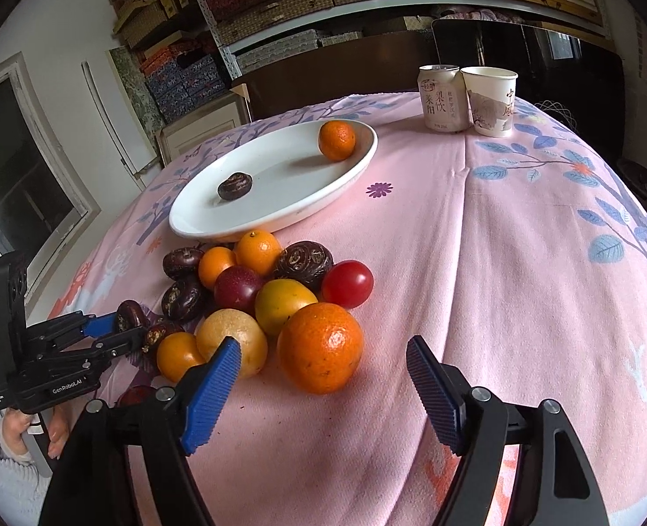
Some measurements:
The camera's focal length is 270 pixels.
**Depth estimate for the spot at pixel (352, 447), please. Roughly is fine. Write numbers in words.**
eleven centimetres

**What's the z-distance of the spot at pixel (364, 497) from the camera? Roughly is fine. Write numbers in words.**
nine centimetres

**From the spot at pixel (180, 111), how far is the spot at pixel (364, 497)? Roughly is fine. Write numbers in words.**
one hundred seventy-eight centimetres

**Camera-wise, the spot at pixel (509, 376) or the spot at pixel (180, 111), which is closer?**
the spot at pixel (509, 376)

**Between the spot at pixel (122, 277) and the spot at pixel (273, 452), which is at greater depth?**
the spot at pixel (122, 277)

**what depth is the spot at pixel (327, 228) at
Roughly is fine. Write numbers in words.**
twenty-three centimetres

